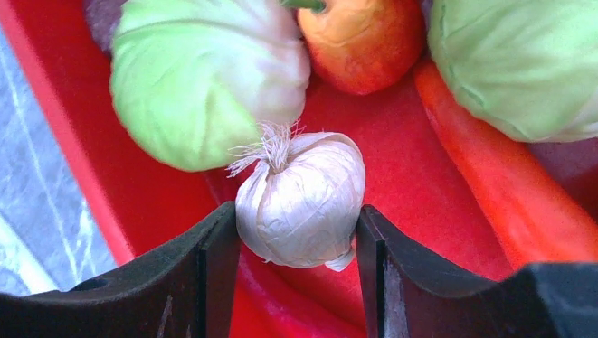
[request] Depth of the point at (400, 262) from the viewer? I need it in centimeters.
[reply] 8.4 cm.
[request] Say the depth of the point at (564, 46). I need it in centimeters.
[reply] 11.3 cm.
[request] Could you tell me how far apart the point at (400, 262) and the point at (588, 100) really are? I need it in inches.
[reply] 3.5 in.
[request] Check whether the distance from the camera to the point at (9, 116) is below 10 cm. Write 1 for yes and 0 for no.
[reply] 0
